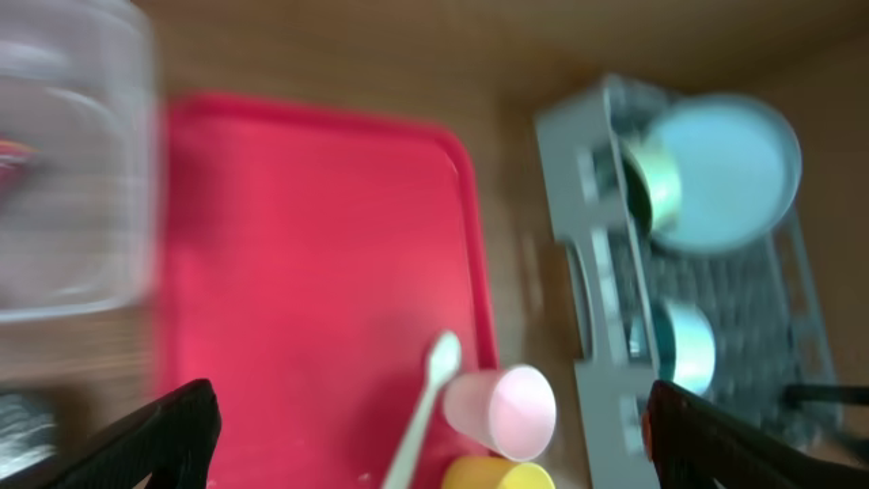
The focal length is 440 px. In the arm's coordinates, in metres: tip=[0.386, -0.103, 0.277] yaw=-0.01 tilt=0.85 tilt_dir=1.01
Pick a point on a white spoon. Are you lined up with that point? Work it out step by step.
White spoon: at (444, 355)
Where the gripper would land if lowered straight down: (238, 365)
Offset right in the image: about 0.182 m
Offset up in the image: about 0.009 m
Image right, in the arm's axes = (cos(yaw), sin(yaw)) = (cos(-0.01), sin(-0.01)) = (1.000, -0.010)
Image up, in the arm's axes = (-sin(yaw), cos(yaw)) = (0.010, 1.000)
Move = offset right * image right + offset up * image up = 0.182 * (1.000, -0.010) + 0.009 * (0.010, 1.000) = (0.182, 0.007) m
New position = tip + move = (0.386, -0.103) + (0.182, 0.007) = (0.568, -0.096) m
Distance to move = sqrt(0.182^2 + 0.007^2) = 0.182 m
Lined up (within 0.02 m)? 0.182 >= 0.02, so no
